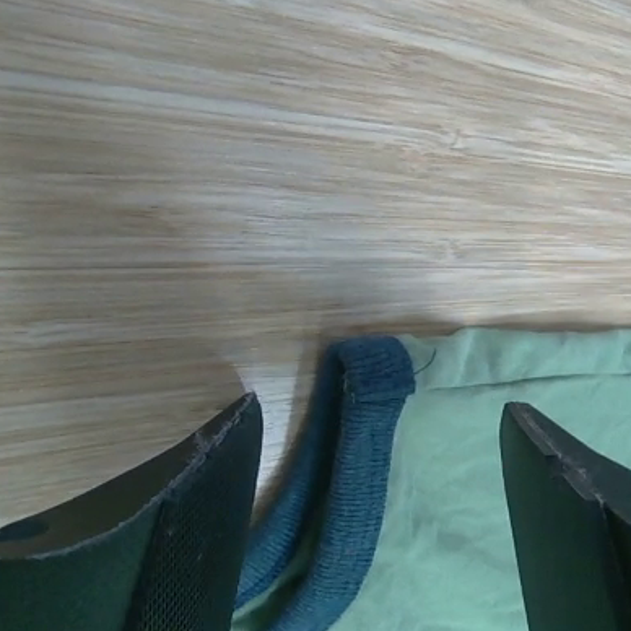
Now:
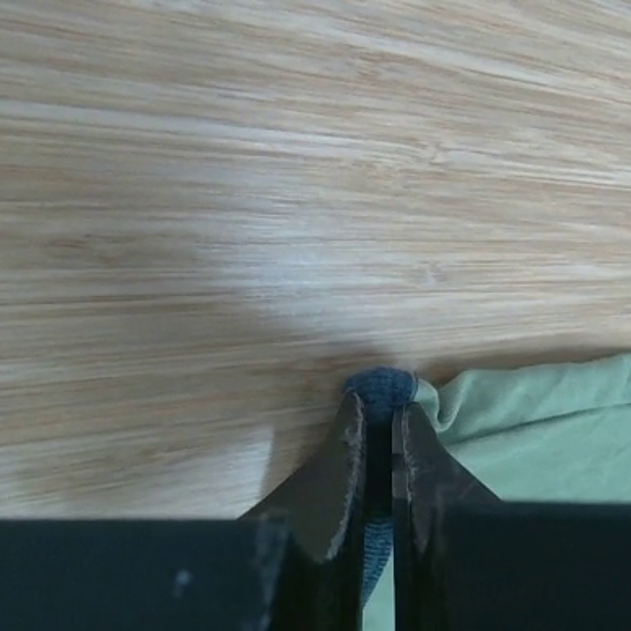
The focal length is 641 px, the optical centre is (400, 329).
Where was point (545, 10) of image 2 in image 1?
[554, 11]
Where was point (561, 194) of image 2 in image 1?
[566, 179]
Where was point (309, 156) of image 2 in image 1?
[347, 140]
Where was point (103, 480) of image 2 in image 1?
[159, 434]
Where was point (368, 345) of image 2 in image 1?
[394, 315]
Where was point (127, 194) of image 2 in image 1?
[189, 170]
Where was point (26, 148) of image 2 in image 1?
[105, 126]
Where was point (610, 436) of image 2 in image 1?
[609, 409]
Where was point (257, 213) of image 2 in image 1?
[300, 190]
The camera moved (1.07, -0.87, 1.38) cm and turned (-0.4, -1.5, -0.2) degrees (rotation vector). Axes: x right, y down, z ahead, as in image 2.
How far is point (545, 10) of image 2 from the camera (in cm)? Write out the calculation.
Same point in image 1: (554, 11)
Lens distortion: small
Without the rotation = (554, 11) rotated by (0.4, 1.5, 0.2) degrees = (574, 4)
Disparity in x = 574 − 545 = 29 px
Pixels from centre = 574 − 400 = 174 px
Depth = (focal length × move right − pixels from centre × move ahead) ÷ disparity = (641 × 1.07 − 174 × 1.38) ÷ 29 = (685.87 − 240.12) ÷ 29 = 445.75 ÷ 29 = 15.4 cm
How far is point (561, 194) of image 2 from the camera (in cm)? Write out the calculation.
Same point in image 1: (566, 179)
Lens distortion: small
Without the rotation = (566, 179) rotated by (0.4, 1.5, 0.2) degrees = (585, 174)
Disparity in x = 585 − 561 = 24 px
Pixels from centre = 585 − 400 = 185 px
Depth = (focal length × move right − pixels from centre × move ahead) ÷ disparity = (641 × 1.07 − 185 × 1.38) ÷ 24 = (685.87 − 255.3) ÷ 24 = 430.57 ÷ 24 = 17.9 cm
